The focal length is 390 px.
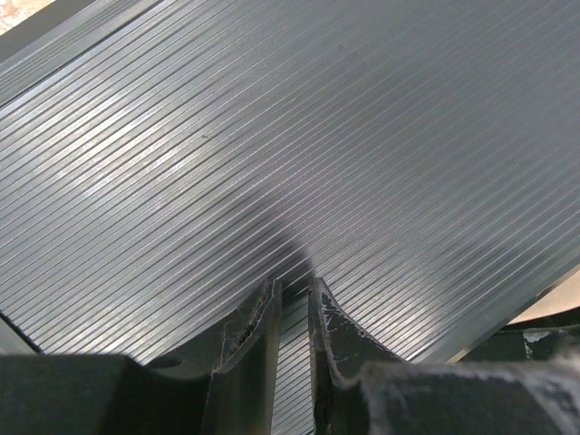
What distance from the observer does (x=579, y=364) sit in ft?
0.610

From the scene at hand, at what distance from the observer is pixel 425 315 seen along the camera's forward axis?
0.528 ft

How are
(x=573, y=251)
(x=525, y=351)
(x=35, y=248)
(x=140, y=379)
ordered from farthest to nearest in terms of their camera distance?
(x=525, y=351) → (x=573, y=251) → (x=35, y=248) → (x=140, y=379)

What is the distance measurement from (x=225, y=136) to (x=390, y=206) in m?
0.068

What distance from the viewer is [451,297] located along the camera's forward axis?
0.161m

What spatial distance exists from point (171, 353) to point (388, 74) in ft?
0.392

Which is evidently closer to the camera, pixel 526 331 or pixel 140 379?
pixel 140 379

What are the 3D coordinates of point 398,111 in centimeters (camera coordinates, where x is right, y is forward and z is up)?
(4.1, 14.6, 4.0)

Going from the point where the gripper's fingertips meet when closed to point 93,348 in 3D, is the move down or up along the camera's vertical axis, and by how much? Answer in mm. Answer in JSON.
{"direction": "down", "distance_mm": 22}

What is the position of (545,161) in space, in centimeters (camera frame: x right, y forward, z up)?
(10.7, 15.6, 2.3)

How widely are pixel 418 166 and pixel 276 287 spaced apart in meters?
0.072

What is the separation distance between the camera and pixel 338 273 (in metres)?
0.154

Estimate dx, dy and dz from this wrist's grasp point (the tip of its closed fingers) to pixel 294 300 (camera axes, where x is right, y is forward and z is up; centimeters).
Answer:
(0.1, 0.6, -0.6)

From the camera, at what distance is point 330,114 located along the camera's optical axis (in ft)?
0.471

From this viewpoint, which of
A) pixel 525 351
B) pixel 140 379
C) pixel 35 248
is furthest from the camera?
pixel 525 351

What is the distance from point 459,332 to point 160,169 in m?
0.139

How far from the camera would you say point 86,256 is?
14.2 cm

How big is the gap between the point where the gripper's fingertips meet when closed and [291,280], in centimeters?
0.4

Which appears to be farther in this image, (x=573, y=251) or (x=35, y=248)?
(x=573, y=251)

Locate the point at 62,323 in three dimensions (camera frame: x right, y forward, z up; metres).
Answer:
(-0.083, 0.145, -0.038)

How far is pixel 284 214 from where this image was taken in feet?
0.485

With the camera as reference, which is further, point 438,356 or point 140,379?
point 438,356

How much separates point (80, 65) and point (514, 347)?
219 mm

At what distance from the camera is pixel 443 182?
15.2 centimetres

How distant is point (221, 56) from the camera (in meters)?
0.136

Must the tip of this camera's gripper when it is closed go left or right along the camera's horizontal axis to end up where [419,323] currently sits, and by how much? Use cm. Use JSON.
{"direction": "right", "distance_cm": 5.3}

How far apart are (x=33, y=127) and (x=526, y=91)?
18.1cm
